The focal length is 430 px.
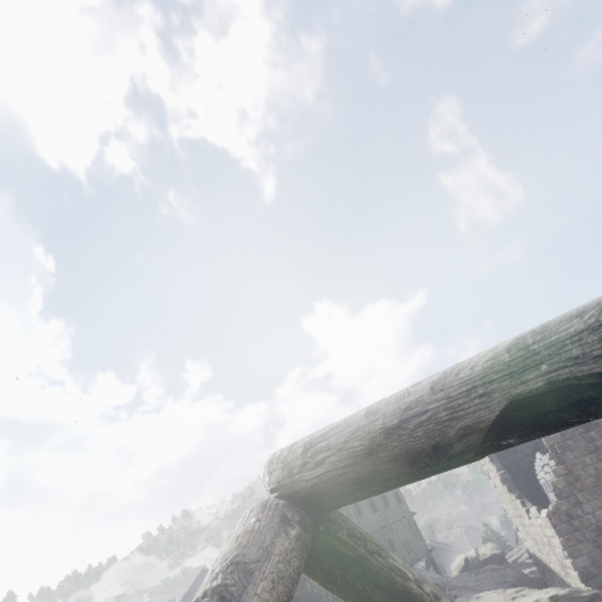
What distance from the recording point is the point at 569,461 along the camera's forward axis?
17.6 metres

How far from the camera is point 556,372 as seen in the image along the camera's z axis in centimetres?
159

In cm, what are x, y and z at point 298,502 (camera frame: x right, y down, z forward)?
(-1, 113, 223)

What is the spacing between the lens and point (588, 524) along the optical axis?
16.4 m

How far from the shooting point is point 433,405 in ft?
6.10

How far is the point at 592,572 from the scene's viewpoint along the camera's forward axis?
613 inches

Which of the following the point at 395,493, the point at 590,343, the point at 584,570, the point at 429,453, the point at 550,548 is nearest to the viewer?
the point at 590,343

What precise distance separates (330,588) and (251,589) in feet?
3.37

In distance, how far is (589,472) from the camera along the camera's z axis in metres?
17.3

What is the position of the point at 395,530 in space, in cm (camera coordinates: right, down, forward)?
(674, 1656, 2854)

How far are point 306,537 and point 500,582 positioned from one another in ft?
79.4

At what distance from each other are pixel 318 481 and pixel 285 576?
0.47m

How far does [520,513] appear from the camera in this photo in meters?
19.9

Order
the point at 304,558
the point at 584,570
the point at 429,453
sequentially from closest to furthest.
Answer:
the point at 429,453 → the point at 304,558 → the point at 584,570

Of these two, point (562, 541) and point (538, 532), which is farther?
point (538, 532)

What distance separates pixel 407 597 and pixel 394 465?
4.69ft

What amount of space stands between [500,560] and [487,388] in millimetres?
37157

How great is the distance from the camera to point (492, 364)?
5.84 ft

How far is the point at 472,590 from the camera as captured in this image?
65.4 feet

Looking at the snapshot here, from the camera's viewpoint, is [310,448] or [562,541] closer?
[310,448]

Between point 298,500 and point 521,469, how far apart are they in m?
25.2

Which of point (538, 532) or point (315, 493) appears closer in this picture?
point (315, 493)

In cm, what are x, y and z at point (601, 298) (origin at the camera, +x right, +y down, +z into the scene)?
(117, 0, 165)
